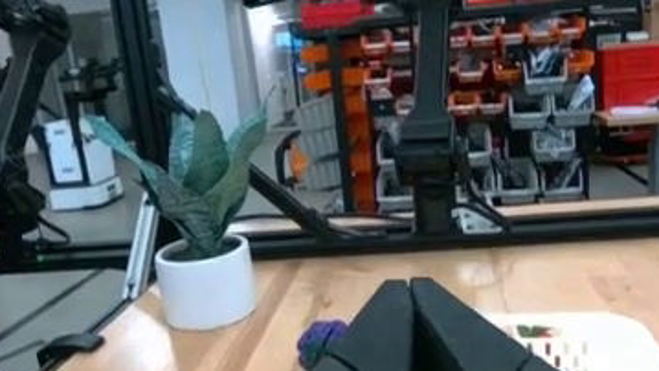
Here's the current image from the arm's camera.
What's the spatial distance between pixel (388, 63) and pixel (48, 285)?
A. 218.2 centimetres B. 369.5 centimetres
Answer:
A.
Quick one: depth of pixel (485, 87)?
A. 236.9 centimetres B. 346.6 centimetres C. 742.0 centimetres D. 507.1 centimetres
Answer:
A.
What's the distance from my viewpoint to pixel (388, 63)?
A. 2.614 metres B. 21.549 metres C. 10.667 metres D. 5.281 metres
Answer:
A.
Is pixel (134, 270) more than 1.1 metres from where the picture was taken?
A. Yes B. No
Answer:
B.
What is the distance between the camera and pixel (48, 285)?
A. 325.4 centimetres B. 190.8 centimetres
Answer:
A.
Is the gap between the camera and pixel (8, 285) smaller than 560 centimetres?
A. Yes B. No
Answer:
A.
